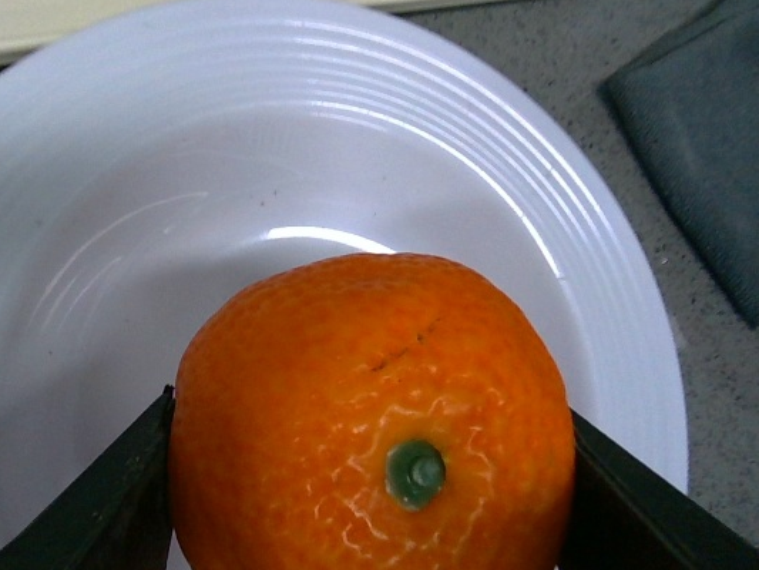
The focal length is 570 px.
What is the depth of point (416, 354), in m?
0.075
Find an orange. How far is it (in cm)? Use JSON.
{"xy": [346, 358], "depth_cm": 7.5}
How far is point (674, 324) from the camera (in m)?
0.222
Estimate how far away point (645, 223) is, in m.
0.227
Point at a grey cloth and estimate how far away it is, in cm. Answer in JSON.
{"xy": [688, 97], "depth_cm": 22.5}
